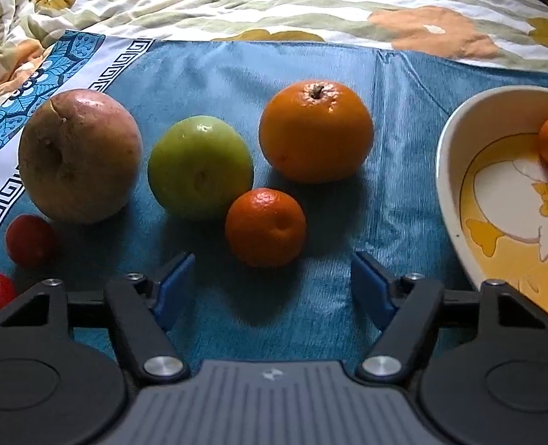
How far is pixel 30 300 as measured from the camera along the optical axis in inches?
2.99

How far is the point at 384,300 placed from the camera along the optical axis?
10.3cm

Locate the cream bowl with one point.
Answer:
(456, 164)

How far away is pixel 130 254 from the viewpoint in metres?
0.187

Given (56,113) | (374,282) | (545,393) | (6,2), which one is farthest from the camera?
(6,2)

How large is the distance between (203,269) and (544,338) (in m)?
0.150

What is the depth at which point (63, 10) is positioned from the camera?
2.814 ft

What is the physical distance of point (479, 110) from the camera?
18.8cm

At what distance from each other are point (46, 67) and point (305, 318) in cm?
37.5

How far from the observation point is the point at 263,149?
19.4 cm

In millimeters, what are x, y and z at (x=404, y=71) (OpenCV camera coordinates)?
(105, -117, 264)

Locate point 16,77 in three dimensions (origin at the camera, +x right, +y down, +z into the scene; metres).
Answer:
(-0.665, -0.347, 0.728)

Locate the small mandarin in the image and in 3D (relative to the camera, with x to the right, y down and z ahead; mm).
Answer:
(265, 227), at (-4, 2, 158)

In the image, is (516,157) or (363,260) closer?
(363,260)

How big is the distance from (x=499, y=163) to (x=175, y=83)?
0.248 m

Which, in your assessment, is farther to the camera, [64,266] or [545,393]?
[64,266]

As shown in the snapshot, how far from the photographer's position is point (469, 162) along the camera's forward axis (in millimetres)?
192

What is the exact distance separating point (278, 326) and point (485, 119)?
169 mm

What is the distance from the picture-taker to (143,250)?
7.38 inches
